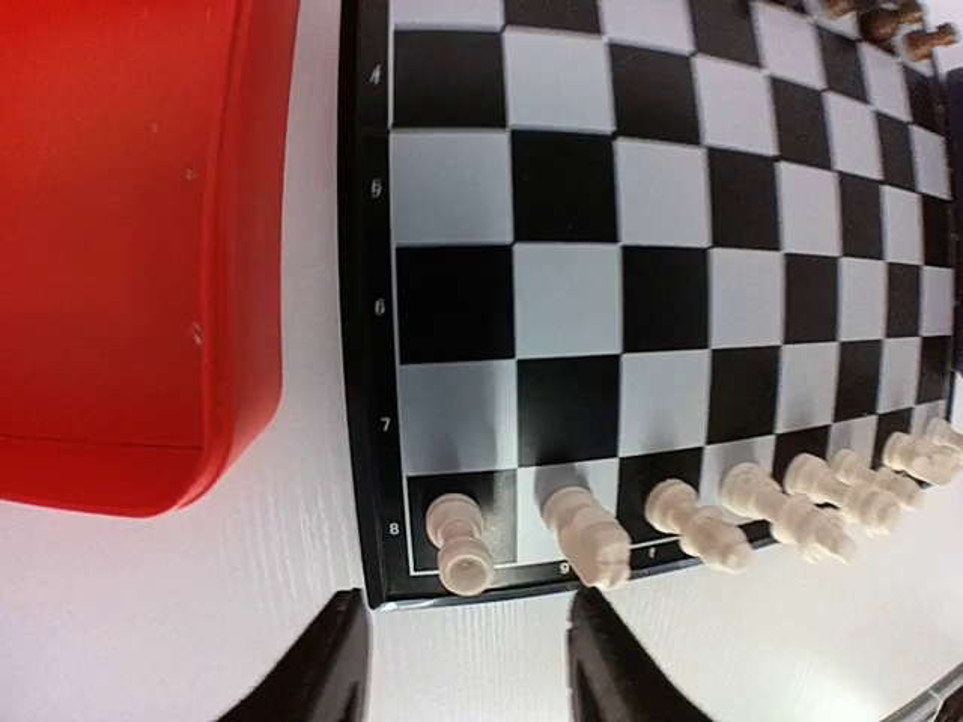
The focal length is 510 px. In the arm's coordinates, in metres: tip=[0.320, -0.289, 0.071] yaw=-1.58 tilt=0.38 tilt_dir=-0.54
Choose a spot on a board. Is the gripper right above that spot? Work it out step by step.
Board: at (647, 251)
Going straight down, the gripper lands at: (449, 567)
Gap right in the image ≈ 0.063 m
Gap up in the image ≈ 0.077 m
Image right, in the arm's axes = (cos(yaw), sin(yaw)) = (cos(-1.58), sin(-1.58)) = (-0.009, -1.000)
Image up, in the arm's axes = (-sin(yaw), cos(yaw)) = (1.000, -0.009)
Move = gap right * image right + gap up * image up = 0.063 * (-0.009, -1.000) + 0.077 * (1.000, -0.009) = (0.076, -0.064) m
New position = tip + move = (0.320, -0.289) + (0.076, -0.064) = (0.396, -0.353) m
Length of the move = sqrt(0.076^2 + (-0.064)^2) = 0.099 m
Lined up (within 0.02 m)? 0.099 >= 0.02, so no
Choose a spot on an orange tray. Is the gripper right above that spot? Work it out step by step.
Orange tray: at (145, 109)
Going straight down, the gripper lands at: (449, 567)
Gap right in the image ≈ -0.090 m
Gap up in the image ≈ 0.126 m
Image right, in the arm's axes = (cos(yaw), sin(yaw)) = (cos(-1.58), sin(-1.58)) = (-0.009, -1.000)
Image up, in the arm's axes = (-sin(yaw), cos(yaw)) = (1.000, -0.009)
Move = gap right * image right + gap up * image up = -0.090 * (-0.009, -1.000) + 0.126 * (1.000, -0.009) = (0.127, 0.089) m
New position = tip + move = (0.320, -0.289) + (0.127, 0.089) = (0.447, -0.200) m
Length of the move = sqrt(0.127^2 + 0.089^2) = 0.155 m
Lined up (within 0.02 m)? 0.155 >= 0.02, so no
